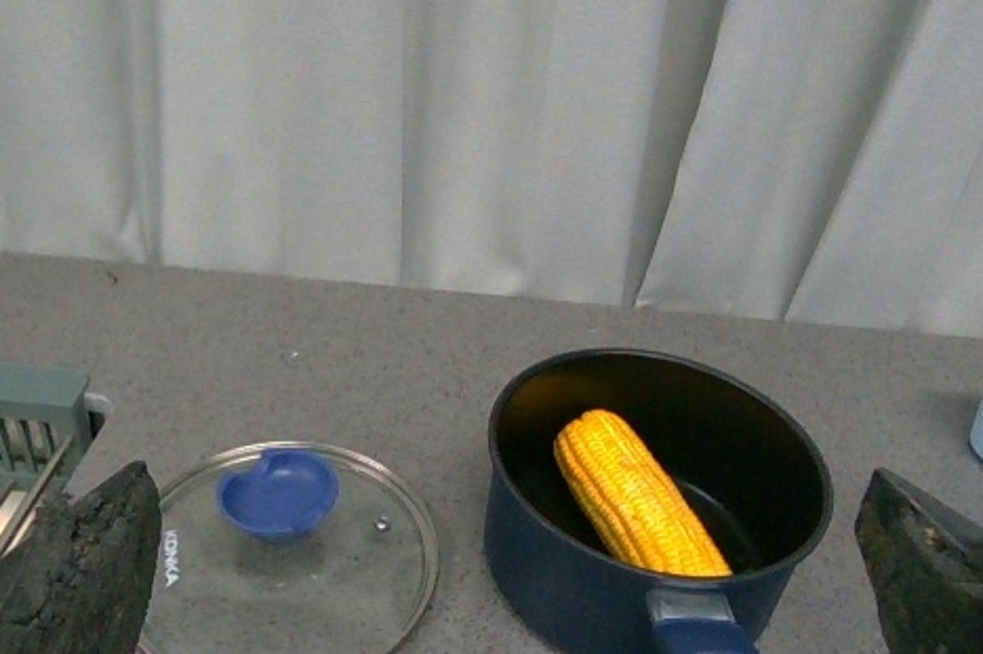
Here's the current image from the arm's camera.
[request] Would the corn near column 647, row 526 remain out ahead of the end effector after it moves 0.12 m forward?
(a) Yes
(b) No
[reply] (a)
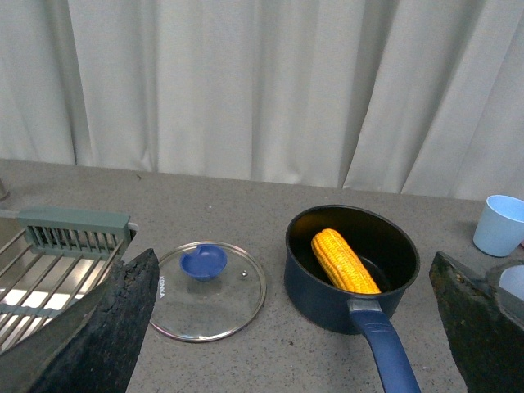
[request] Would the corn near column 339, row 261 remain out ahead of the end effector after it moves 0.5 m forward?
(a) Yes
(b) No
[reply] (b)
